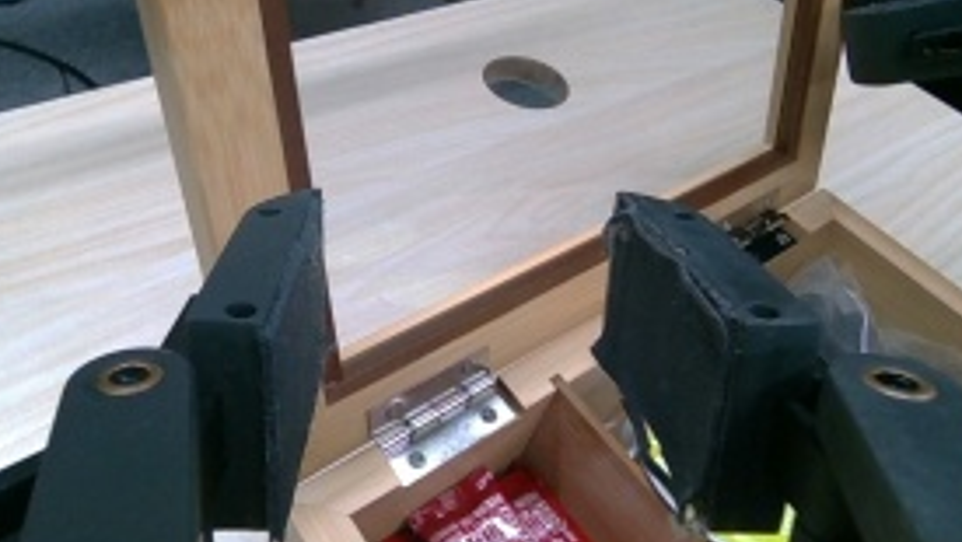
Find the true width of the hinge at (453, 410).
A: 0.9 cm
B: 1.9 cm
B
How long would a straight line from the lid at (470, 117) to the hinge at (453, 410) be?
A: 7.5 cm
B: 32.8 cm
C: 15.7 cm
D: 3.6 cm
A
